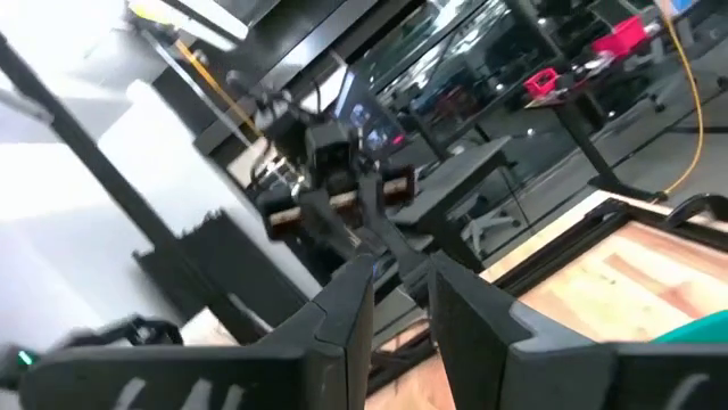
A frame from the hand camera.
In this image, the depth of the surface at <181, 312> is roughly 3037 mm.
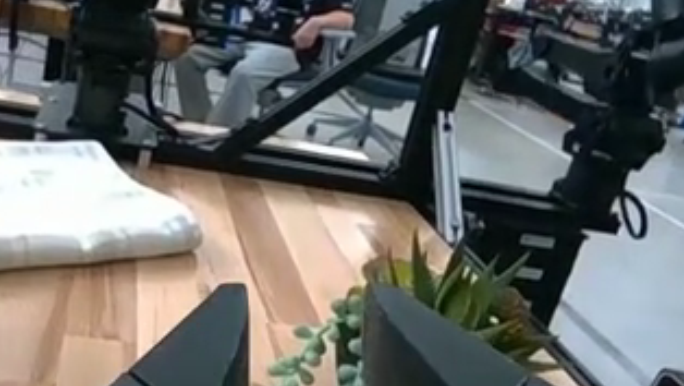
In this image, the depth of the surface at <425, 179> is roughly 829 mm.
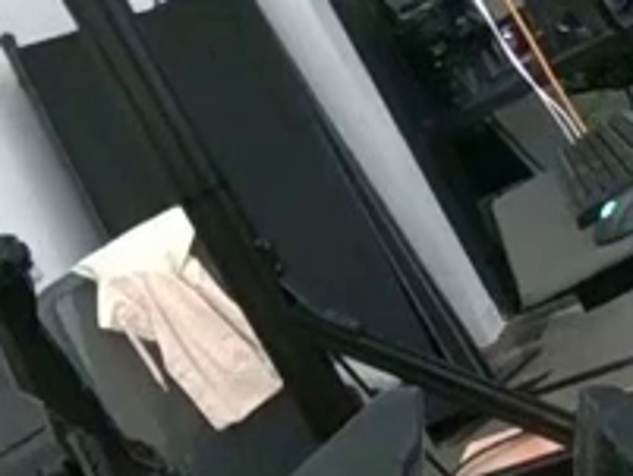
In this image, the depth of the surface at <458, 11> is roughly 3571 mm.
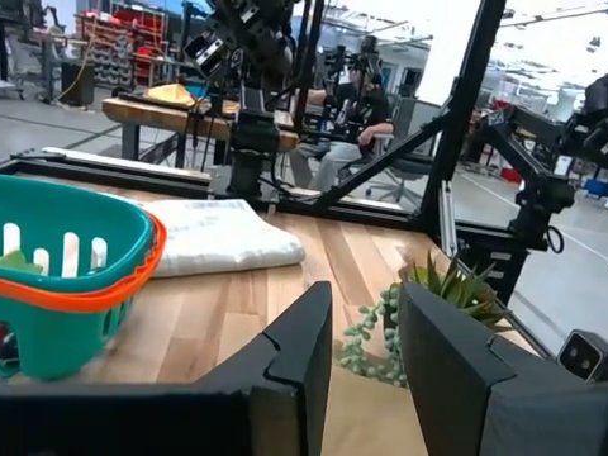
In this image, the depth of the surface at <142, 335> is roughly 376 mm.
